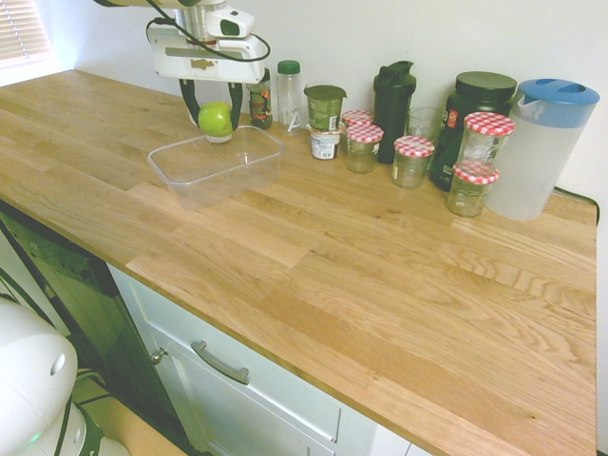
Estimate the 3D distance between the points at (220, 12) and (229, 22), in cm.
2.4
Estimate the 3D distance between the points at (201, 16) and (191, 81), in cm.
13.1
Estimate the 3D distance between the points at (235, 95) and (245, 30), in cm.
12.2
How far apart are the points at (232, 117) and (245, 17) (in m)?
0.175
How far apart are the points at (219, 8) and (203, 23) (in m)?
0.036
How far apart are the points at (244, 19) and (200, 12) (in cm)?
7.1
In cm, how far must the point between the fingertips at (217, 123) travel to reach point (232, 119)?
4.3
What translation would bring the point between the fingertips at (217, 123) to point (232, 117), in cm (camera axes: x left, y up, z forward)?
-3.6, 0.5, -2.7
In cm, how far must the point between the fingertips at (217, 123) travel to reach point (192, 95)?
7.1
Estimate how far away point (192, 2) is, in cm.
51.6
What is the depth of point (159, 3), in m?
0.515
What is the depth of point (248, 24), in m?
0.611
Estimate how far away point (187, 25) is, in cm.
59.9
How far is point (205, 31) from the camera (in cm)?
60.4
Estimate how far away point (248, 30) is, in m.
0.609
